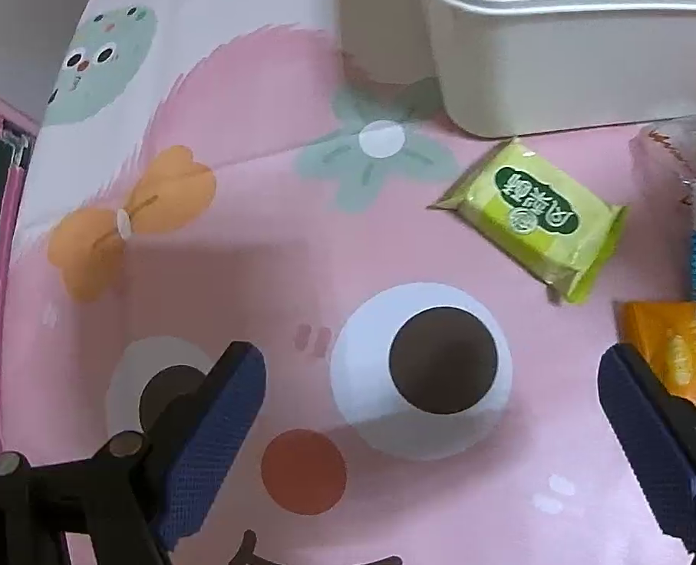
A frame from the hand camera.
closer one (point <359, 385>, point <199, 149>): Point <359, 385>
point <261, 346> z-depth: 19.1 centimeters
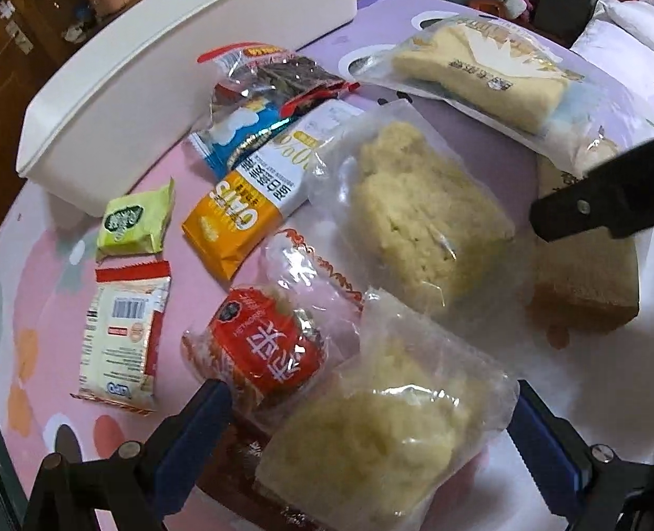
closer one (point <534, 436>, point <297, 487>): Point <534, 436>
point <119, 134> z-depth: 17.1 centimeters
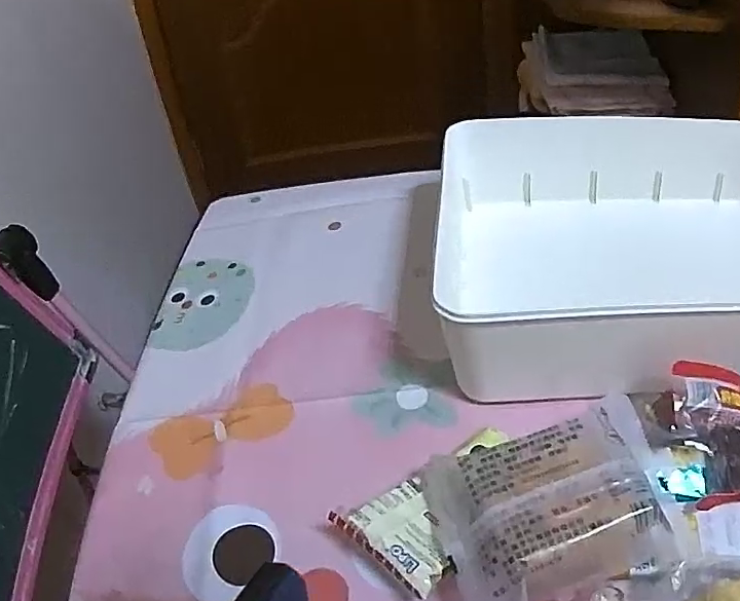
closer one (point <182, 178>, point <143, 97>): Point <143, 97>
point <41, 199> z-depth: 110.1 centimeters
